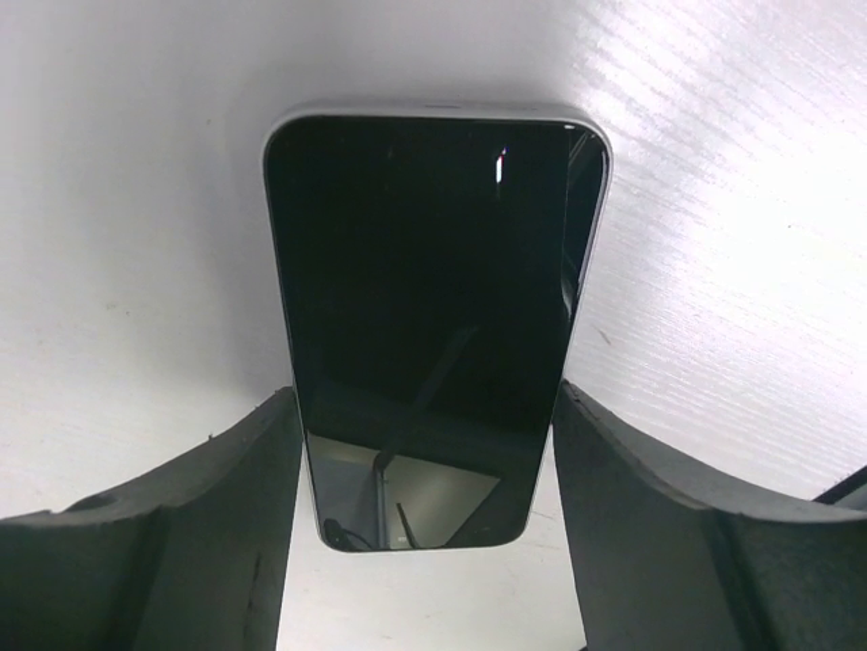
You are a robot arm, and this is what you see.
**How far should the jaws open to grab the phone? Tell me briefly.**
Roughly 0.068 m.

**Estimate the distance from the camera to the phone. Tell me briefly.**
About 0.110 m from the camera.

